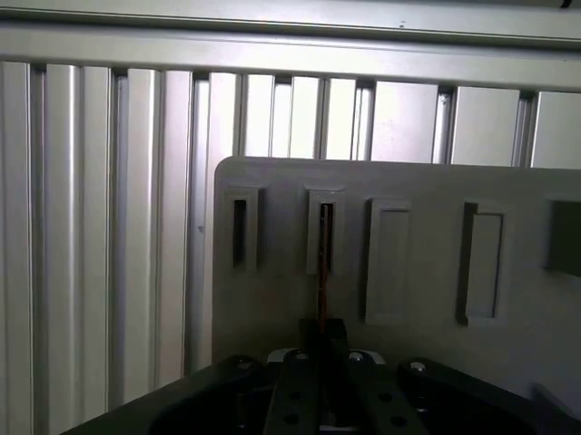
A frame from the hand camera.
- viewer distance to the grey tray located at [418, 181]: 17 centimeters
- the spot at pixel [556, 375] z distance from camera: 18 centimeters
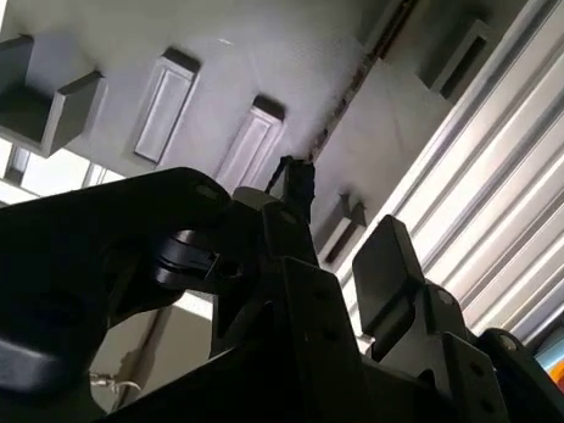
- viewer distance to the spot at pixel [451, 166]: 26 centimeters
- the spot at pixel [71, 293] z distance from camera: 7 centimeters
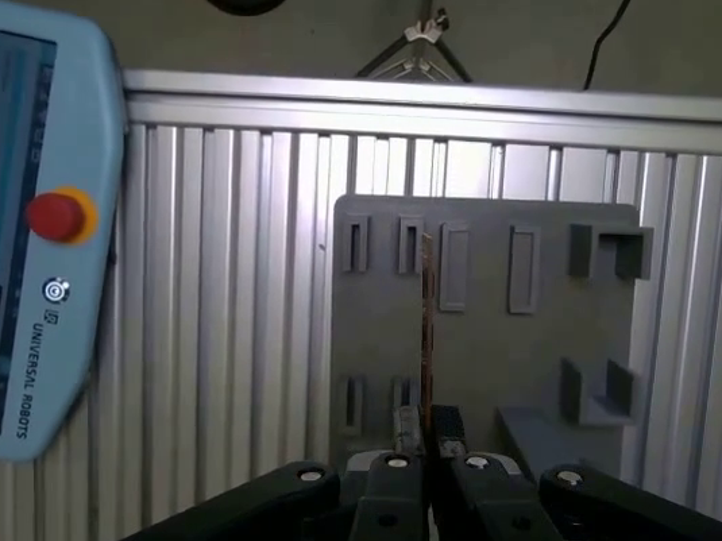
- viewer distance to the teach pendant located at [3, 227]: 35 centimeters
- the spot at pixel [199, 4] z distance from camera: 115 centimeters
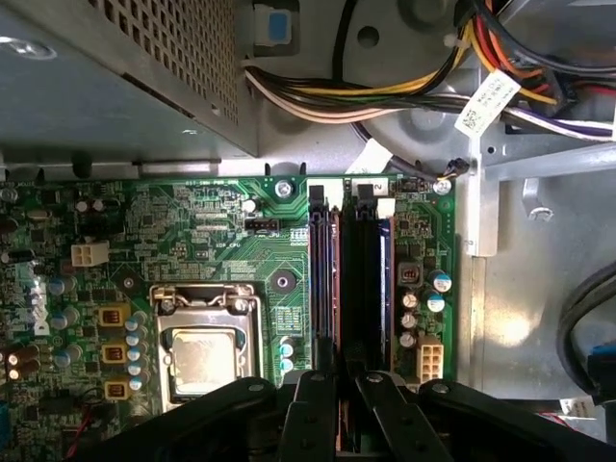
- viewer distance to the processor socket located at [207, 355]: 18 centimeters
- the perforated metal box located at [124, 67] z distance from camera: 6 centimeters
